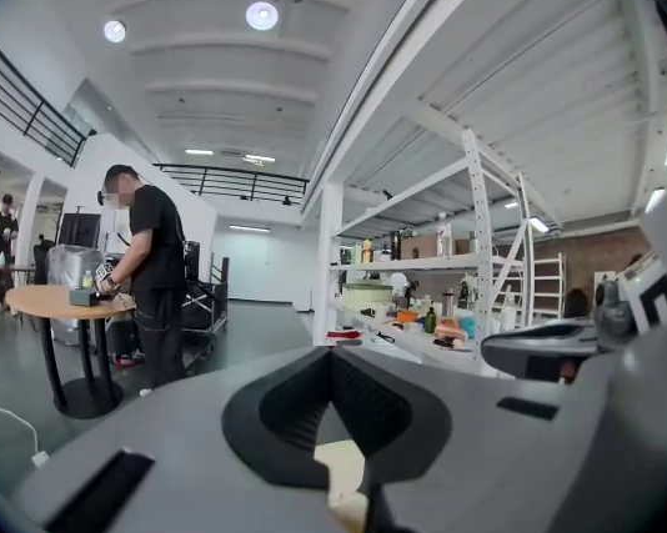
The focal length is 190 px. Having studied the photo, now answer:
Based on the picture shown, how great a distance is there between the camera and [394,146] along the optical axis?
1.869m

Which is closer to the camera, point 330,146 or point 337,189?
point 330,146

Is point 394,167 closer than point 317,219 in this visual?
Yes

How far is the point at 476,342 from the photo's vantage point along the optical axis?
1.937 feet

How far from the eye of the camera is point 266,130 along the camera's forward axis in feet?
15.387

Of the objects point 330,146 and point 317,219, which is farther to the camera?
point 317,219

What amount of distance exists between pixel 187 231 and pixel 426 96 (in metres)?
3.510

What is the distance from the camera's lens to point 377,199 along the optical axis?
304.3 centimetres

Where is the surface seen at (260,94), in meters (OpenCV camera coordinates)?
(-1.772, -4.187, 3.366)

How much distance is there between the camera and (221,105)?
11.555 ft

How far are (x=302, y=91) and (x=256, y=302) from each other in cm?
556.9

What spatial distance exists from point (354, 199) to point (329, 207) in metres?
0.762

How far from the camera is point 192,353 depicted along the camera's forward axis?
1.460m

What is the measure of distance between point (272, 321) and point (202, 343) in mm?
1777

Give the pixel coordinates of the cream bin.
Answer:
(344, 471)

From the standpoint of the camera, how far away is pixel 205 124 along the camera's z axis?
13.404 feet

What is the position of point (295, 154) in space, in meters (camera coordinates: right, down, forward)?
(-1.335, -3.960, 5.912)

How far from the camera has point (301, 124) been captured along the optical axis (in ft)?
14.752
